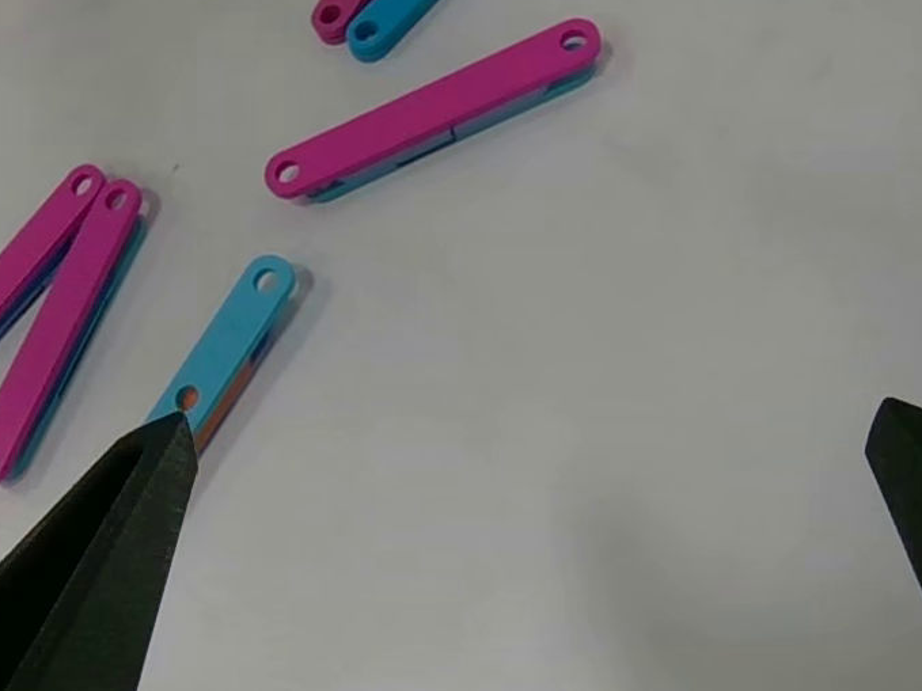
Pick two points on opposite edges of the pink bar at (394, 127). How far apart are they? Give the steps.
Real size ≈ 13.0 cm
Opposite edges: (267, 186), (599, 33)
Size in pixels = √((599 - 267)² + (186 - 33)²) = 366 px
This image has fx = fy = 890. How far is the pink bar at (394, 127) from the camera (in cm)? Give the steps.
Distance = focal length · real size / size in pixels = 890 · 13.0 / 366 = 31.6 cm
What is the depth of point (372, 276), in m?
0.316
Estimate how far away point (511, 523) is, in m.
0.275
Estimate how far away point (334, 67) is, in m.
0.351
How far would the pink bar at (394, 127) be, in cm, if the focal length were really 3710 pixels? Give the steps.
Distance = focal length · real size / size in pixels = 3710 · 13.0 / 366 = 131.8 cm
